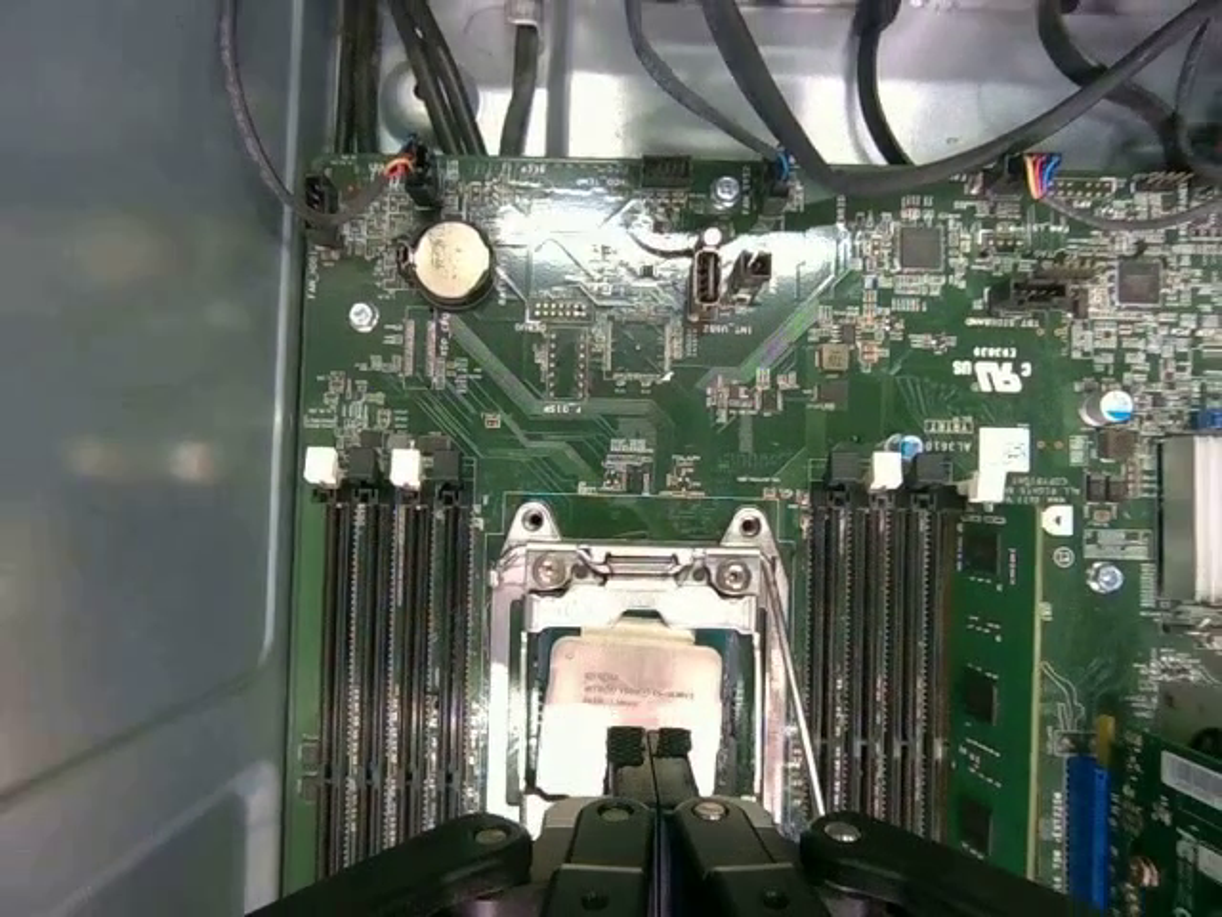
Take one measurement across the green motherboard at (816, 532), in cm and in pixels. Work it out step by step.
Physical size ≈ 22.7 cm
Endpoints: (298, 518), (1168, 542)
Size in the image = √((1168 - 298)² + (542 - 518)²) = 870 px
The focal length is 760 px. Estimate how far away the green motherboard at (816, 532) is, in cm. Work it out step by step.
Depth = focal length × physical size / size in the image = 760 × 22.7 / 870 = 19.8 cm
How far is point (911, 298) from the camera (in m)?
0.20
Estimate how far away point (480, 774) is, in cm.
19.3
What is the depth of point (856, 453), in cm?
17.8
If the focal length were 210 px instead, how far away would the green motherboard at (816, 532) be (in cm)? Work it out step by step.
Depth = focal length × physical size / size in the image = 210 × 22.7 / 870 = 5.5 cm
